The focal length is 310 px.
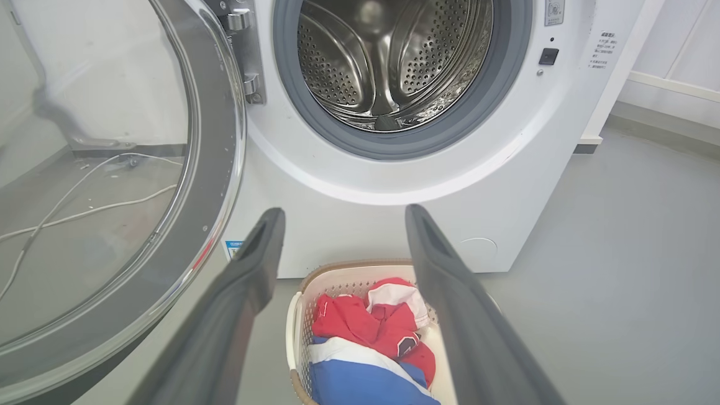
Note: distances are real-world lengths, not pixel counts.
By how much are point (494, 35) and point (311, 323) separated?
51.5 cm

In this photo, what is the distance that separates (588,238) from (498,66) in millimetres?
663

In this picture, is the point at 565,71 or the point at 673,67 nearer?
the point at 565,71

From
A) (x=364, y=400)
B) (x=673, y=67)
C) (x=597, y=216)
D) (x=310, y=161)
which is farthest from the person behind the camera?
(x=673, y=67)

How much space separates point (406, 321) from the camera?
0.528 metres

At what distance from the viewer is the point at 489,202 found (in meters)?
0.551

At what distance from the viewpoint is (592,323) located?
0.631m

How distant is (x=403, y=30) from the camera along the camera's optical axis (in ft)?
2.354

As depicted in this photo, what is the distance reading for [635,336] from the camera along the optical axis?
1.996 feet

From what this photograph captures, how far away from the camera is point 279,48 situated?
0.388m

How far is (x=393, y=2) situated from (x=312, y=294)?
0.656 m

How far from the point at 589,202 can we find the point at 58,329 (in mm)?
1215

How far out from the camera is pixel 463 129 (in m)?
0.477

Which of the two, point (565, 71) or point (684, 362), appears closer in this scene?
point (565, 71)

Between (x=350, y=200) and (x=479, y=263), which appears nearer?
(x=350, y=200)

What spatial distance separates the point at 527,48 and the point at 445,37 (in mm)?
376

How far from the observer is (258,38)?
37.9 cm

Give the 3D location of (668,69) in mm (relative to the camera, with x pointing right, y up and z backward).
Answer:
(1501, 650, -1398)

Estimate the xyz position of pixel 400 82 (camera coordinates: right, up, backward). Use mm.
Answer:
(105, 316, -797)

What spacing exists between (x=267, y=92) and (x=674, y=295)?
98.3cm

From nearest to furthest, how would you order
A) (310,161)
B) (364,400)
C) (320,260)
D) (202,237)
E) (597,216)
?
(202,237), (364,400), (310,161), (320,260), (597,216)

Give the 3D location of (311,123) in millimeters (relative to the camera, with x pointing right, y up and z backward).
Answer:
(-73, 117, -455)

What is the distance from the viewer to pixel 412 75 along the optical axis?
78.5cm
